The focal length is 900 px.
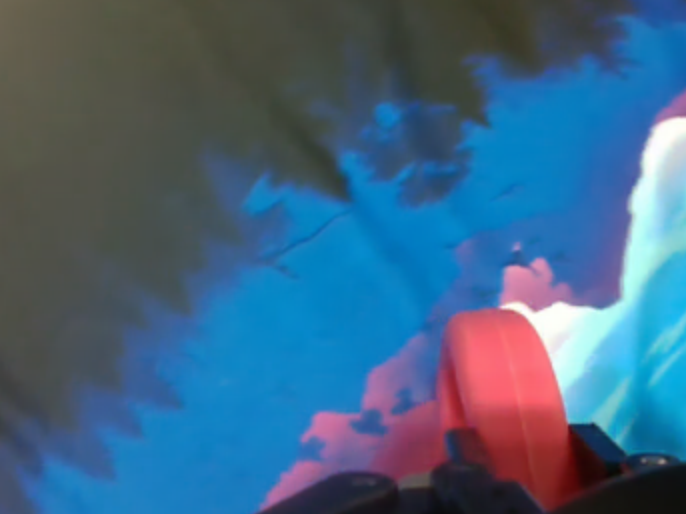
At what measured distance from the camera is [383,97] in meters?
0.519

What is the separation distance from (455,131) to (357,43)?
0.251ft

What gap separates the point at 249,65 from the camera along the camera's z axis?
1.678 ft

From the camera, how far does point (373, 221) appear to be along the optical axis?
0.509 m

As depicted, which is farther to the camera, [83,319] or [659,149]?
[659,149]

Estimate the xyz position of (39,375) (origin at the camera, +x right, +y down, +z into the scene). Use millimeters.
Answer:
(-157, 61, 475)

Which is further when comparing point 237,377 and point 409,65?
point 409,65

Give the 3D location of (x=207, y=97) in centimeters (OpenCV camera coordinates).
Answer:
(-7.6, -8.9, 50.6)

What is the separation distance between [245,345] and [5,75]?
7.64 inches

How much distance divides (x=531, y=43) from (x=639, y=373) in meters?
0.204

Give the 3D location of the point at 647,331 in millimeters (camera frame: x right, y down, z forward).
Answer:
(177, 43, 522)

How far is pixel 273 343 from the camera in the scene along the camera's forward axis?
0.493 meters

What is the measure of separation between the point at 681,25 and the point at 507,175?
0.151 meters

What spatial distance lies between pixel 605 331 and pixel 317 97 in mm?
213

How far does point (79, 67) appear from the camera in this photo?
19.61 inches

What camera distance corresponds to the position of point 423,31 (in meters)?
0.528

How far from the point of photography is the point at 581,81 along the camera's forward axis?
0.538 meters

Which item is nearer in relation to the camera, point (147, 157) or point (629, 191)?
point (147, 157)

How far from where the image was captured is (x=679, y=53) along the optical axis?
54.9 centimetres

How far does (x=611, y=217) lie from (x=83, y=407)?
0.314m

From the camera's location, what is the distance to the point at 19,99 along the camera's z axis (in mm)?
491
